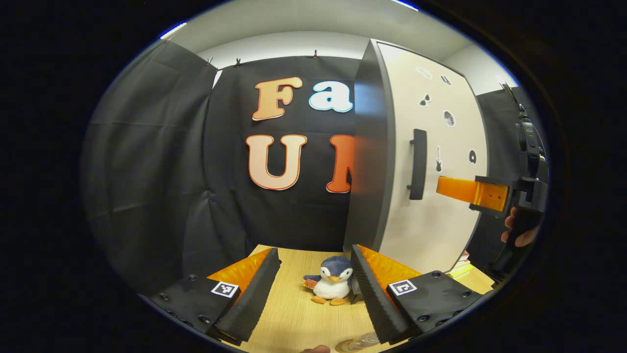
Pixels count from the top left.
Of the dark side panel at x=370, y=157 and the surface at x=407, y=104, the one nearer the lens is the surface at x=407, y=104.
The z-distance from the camera to the small plush penguin at x=330, y=286 is 0.400 meters.
In this image, the depth of the handle at x=417, y=163 is roughly 0.251 meters.
Straight-line distance, the handle at x=417, y=163 to the small plush penguin at x=330, y=286: 0.474 meters.
The camera sees the surface at x=367, y=200 at a depth of 0.411 meters.
